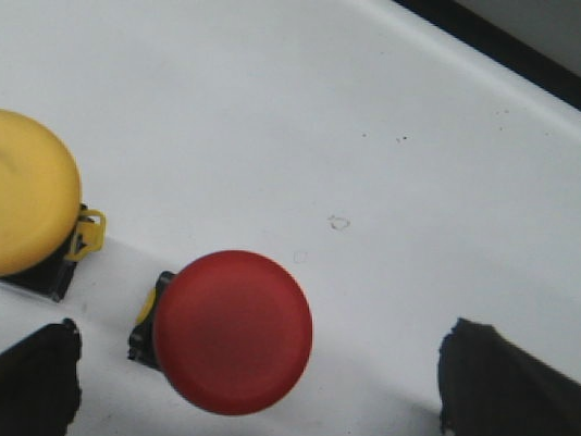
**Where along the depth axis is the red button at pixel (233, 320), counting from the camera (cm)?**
Approx. 12.6 cm

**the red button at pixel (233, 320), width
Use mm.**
Approx. 38 mm

